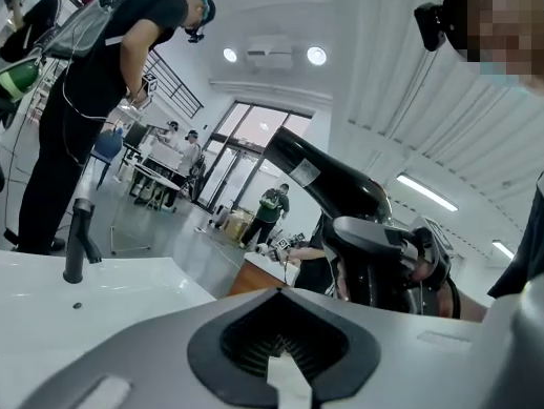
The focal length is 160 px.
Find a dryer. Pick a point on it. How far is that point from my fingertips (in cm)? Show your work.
Where the fingertips would meet: pixel (287, 285), depth: about 11.0 cm
Dryer: pixel (327, 185), depth: about 19.3 cm
Ahead = object depth - fingertip depth = 19.3 - 11.0 = 8.3 cm
Right of the fingertips: about 5.6 cm
Down from the fingertips: about -8.7 cm
Distance = sqrt(ahead^2 + right^2 + down^2) = sqrt(8.3^2 + 5.6^2 + (-8.7)^2) = 13.3 cm
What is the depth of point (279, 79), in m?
3.919
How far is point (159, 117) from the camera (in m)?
3.791
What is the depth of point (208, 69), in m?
4.304
